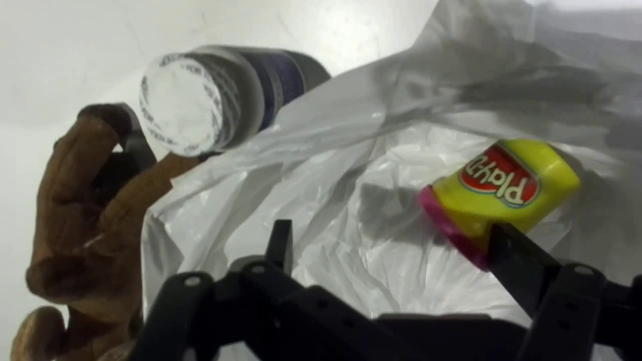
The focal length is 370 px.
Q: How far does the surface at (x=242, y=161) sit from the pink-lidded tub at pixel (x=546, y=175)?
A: 5.1 inches
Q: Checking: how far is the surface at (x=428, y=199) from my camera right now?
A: 6.4 inches
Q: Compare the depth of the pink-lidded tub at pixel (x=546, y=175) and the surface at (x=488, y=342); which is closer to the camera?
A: the surface at (x=488, y=342)
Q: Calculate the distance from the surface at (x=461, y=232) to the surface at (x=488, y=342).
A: 2.9 inches
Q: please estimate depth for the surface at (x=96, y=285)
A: 8.6 inches
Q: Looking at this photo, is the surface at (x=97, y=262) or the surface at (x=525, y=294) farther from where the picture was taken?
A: the surface at (x=97, y=262)
